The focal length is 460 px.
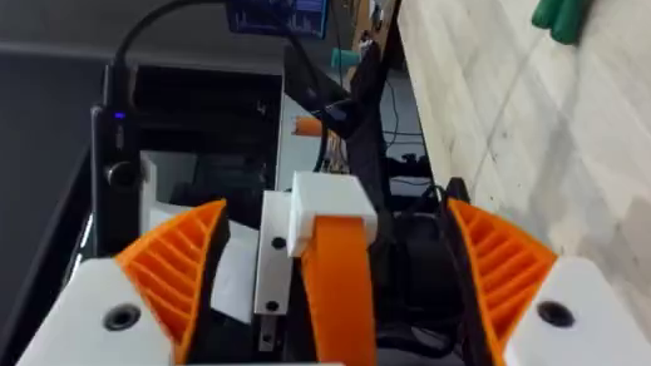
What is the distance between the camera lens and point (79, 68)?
274.4cm

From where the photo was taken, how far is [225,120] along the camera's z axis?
9.400 ft

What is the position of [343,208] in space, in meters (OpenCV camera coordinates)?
(0.007, 0.011, 0.190)

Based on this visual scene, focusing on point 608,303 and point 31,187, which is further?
point 31,187

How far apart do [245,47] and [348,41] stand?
3.663 ft

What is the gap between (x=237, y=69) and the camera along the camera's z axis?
293.1 cm

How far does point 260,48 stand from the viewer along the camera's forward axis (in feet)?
9.226

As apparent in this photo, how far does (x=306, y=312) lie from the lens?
251 mm

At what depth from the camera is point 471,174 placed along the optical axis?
0.455 m

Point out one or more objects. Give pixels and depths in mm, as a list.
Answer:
- green vegetable (566, 0): 282 mm

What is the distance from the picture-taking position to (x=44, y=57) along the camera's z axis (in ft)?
9.000

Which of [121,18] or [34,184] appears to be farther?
[121,18]

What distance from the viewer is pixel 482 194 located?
42.6cm

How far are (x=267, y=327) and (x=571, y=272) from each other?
0.192 meters

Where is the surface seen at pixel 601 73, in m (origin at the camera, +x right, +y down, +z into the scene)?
(0.164, -0.065, 0.273)

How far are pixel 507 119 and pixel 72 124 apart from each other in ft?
8.738

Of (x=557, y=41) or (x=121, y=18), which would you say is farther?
(x=121, y=18)

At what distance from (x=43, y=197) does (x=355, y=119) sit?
1948 millimetres
